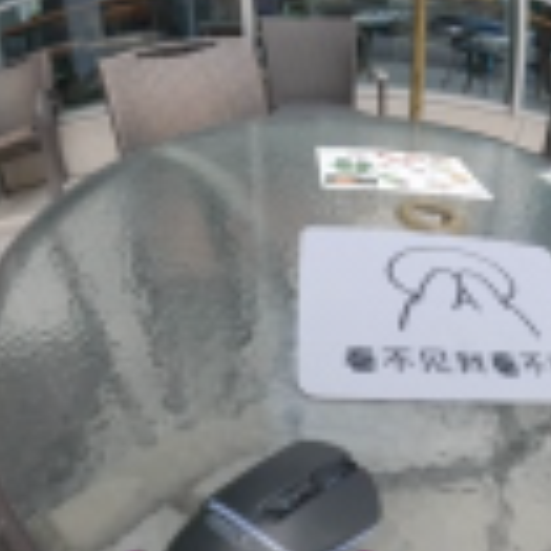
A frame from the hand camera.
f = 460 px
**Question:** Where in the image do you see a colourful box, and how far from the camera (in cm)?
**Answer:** No colourful box in view, so I can't say.

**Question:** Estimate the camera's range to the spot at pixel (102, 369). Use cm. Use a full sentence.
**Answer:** The spot at pixel (102, 369) lies at roughly 29.8 cm from the camera.

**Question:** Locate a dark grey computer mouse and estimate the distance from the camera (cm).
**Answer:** (270, 548), 15.9 cm

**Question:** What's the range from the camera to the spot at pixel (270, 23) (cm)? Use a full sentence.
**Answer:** Along the camera's viewing axis, the spot at pixel (270, 23) is 231.2 cm out.

